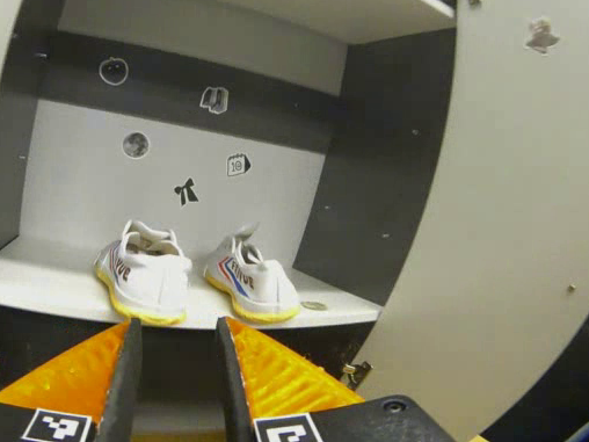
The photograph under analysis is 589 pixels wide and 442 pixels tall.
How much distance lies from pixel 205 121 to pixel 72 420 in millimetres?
536

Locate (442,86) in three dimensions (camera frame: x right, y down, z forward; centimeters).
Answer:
(19.6, -17.6, 41.3)

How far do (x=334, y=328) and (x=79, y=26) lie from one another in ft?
2.10

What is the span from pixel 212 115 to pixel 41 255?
350 millimetres

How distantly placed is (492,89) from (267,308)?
345 millimetres

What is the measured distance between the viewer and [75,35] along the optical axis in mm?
406

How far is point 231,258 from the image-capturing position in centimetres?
39.9

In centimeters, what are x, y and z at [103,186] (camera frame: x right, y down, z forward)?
(-29.1, -5.5, 51.3)

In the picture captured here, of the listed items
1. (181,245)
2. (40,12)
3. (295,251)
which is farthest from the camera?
(295,251)

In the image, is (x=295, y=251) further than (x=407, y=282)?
Yes

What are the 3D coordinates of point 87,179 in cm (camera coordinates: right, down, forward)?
(-31.4, -6.6, 49.8)

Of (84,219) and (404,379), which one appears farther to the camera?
(84,219)

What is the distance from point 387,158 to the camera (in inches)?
19.82

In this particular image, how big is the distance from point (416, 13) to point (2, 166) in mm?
550

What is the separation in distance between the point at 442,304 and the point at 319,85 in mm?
445

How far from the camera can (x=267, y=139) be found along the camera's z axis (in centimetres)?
59.7

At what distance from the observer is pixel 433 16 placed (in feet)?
1.28

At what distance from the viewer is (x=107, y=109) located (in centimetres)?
47.2

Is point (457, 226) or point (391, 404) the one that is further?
point (457, 226)

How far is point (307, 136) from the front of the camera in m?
0.62

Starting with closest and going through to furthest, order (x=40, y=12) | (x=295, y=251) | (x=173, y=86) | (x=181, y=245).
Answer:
(x=40, y=12), (x=173, y=86), (x=181, y=245), (x=295, y=251)

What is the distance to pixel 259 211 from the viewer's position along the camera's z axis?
0.64 meters

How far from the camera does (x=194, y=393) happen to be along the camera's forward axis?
17.91 inches
